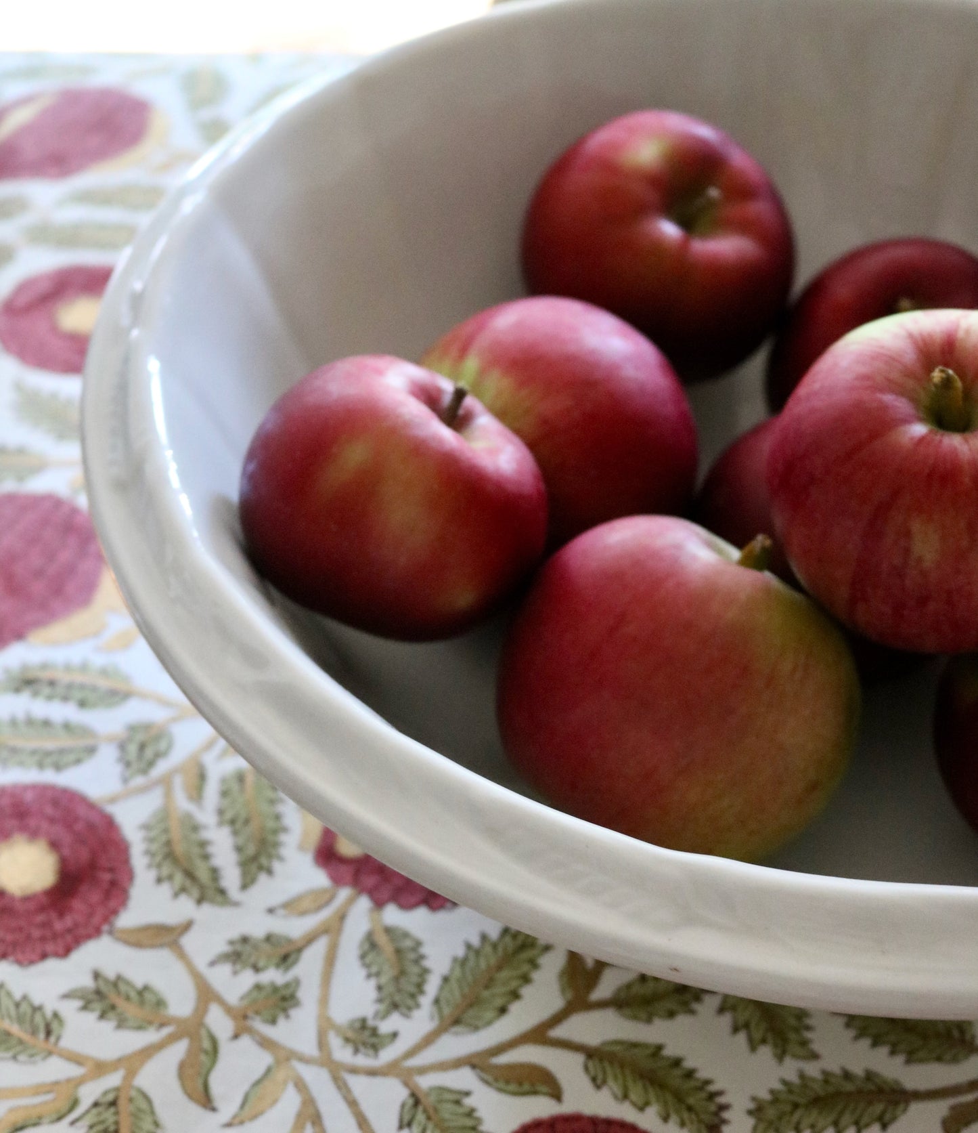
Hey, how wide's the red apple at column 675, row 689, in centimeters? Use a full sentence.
Side to side, the width of the red apple at column 675, row 689 is about 7.4 cm.
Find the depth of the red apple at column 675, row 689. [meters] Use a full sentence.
The z-distance from the camera to the red apple at column 675, row 689 is 0.354 m.
